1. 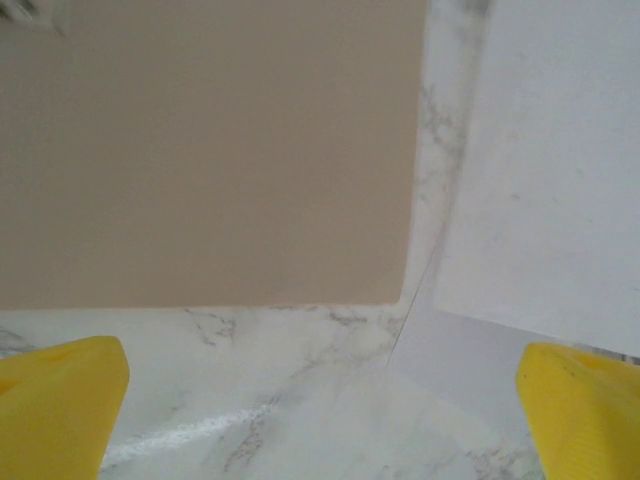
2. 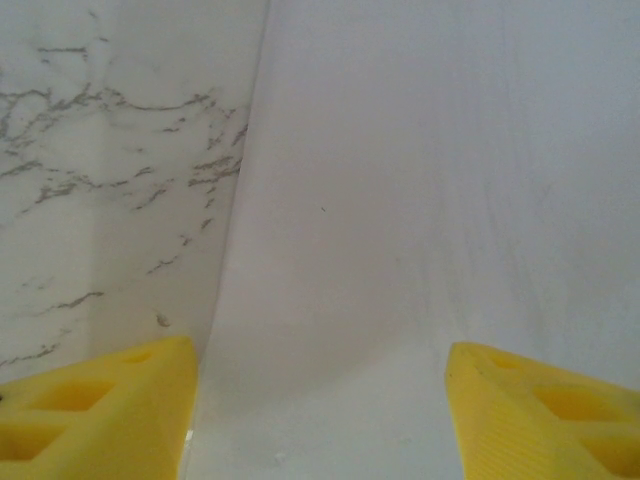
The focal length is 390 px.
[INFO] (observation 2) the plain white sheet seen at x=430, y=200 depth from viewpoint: 11.2 cm
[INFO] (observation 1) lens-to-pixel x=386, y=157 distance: 25.0 cm
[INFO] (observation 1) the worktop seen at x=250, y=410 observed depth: 20.0 cm
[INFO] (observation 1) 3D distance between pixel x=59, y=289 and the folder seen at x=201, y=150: 8.3 cm
